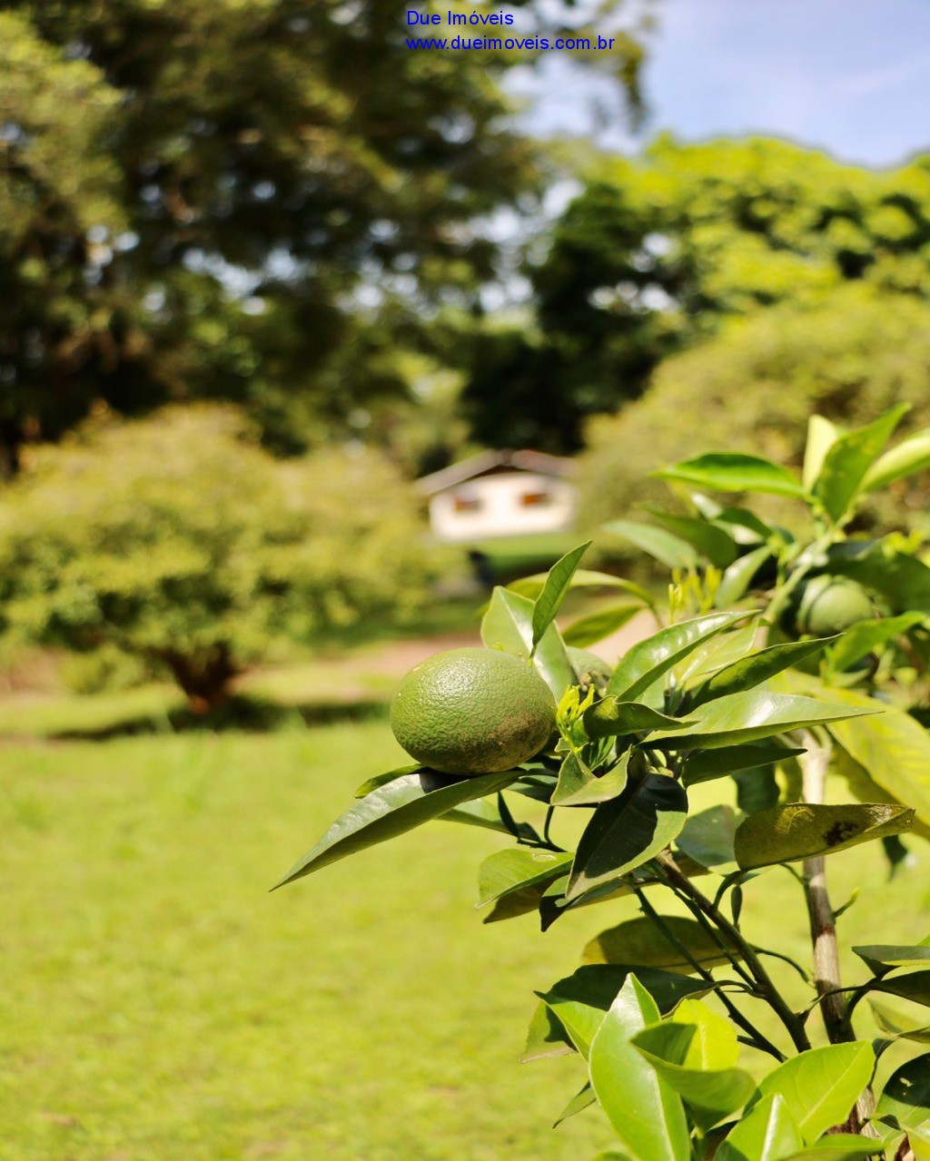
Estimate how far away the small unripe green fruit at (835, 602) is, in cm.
113.1
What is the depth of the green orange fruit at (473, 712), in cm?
70.8
